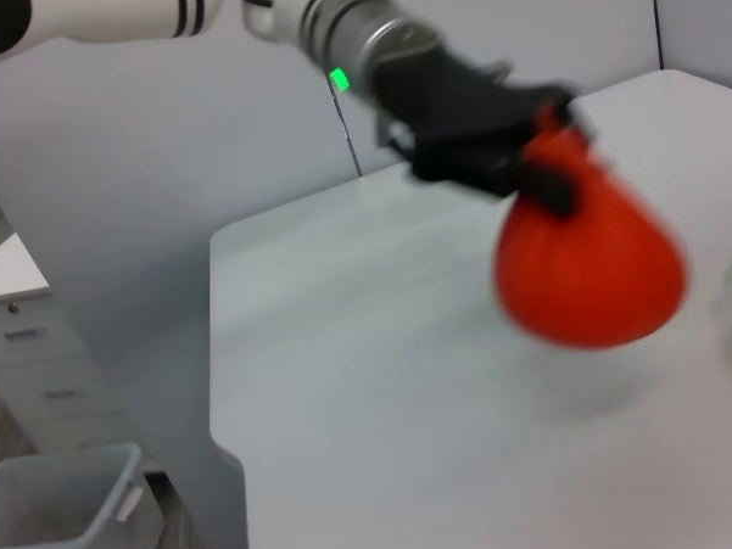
Need depth of the point at <168, 537> from the camera. Tell me briefly.
The camera is 1647 millimetres from the point at <168, 537>.
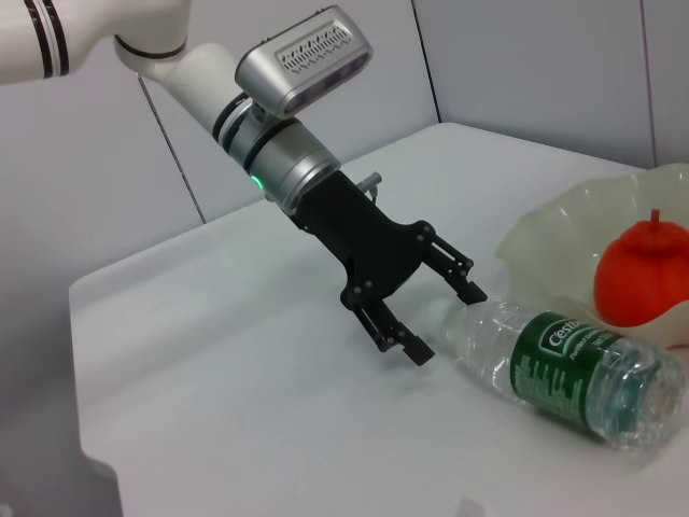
Need depth of the point at <434, 423> from the camera. Tell me briefly.
The camera is 442 millimetres from the point at <434, 423>.
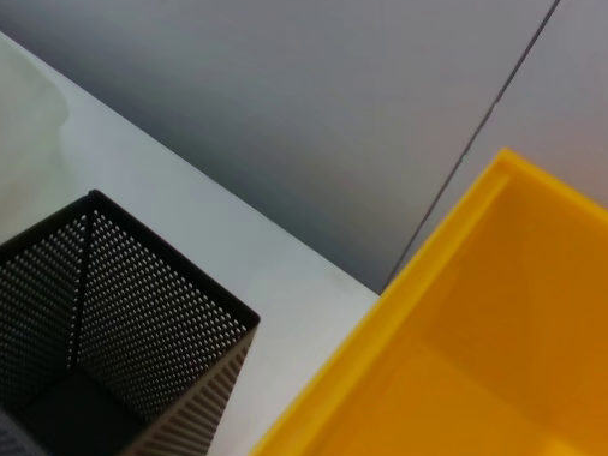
Need depth of the point at <309, 429> from the camera. Tell me briefly.
The camera is 206 millimetres from the point at <309, 429>.
